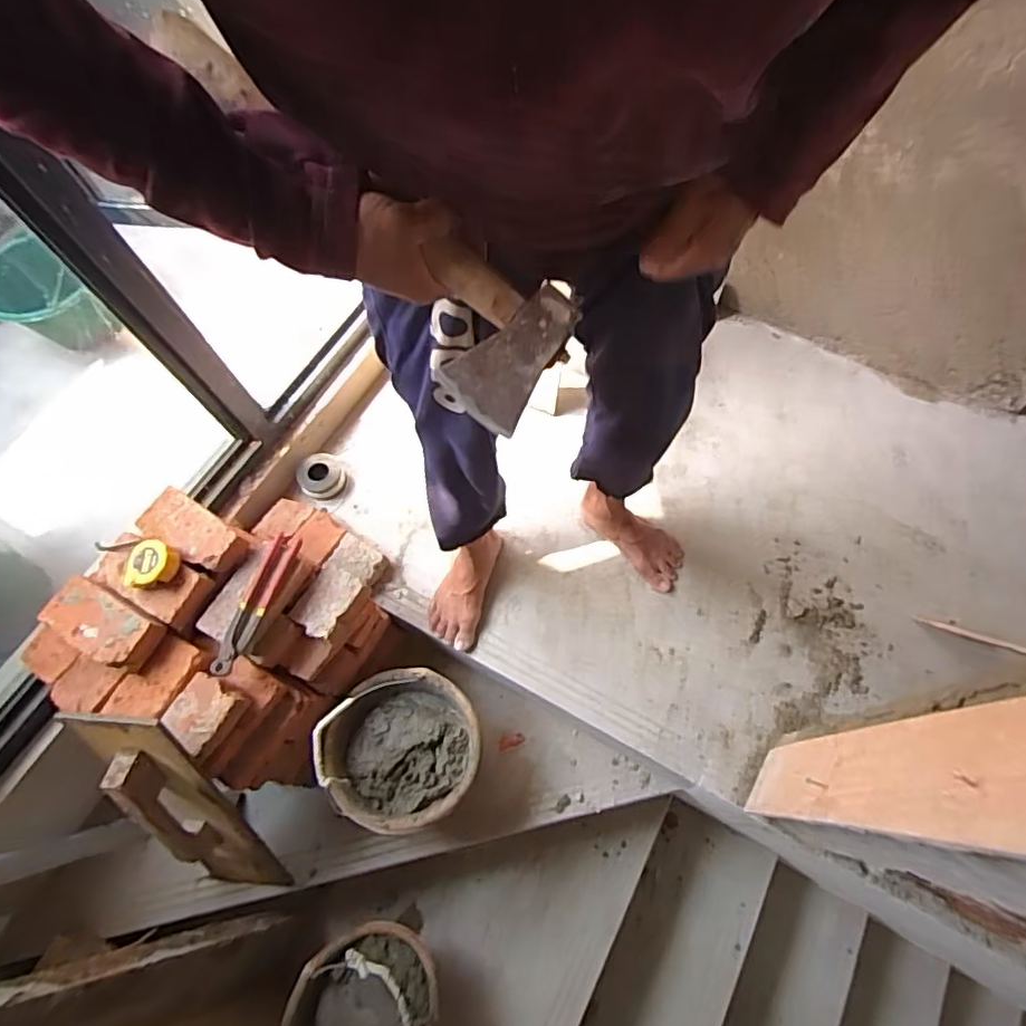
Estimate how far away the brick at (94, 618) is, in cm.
90.8
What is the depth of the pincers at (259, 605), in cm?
95.2
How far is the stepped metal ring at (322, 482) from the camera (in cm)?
125.1
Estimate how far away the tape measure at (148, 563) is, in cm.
91.9
